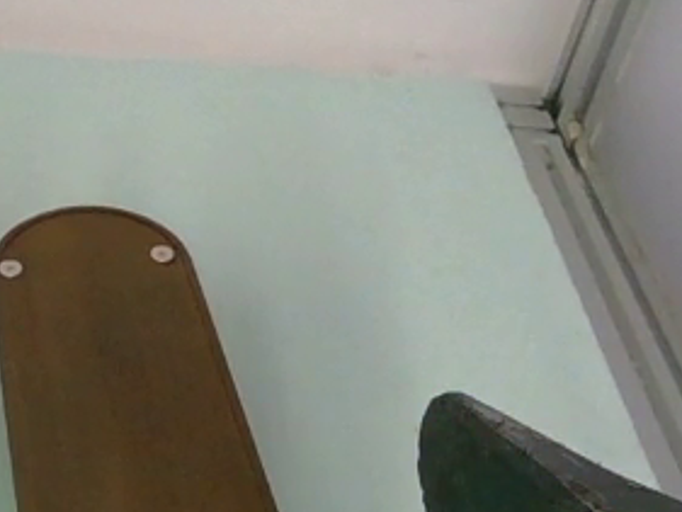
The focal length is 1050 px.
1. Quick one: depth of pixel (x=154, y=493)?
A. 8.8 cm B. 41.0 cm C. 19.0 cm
B
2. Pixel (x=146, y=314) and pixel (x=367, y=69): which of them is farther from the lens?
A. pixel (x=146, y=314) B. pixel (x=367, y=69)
B
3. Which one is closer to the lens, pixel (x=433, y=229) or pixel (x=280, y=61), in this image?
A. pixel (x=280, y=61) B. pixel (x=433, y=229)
B
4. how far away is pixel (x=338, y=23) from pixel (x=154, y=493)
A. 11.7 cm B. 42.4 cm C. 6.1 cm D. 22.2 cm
B
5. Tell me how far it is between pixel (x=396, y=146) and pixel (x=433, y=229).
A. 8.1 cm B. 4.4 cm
A
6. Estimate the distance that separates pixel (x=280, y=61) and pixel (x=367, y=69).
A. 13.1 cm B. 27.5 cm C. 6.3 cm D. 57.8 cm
C
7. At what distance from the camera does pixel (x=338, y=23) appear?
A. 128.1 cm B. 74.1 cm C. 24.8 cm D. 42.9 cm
B
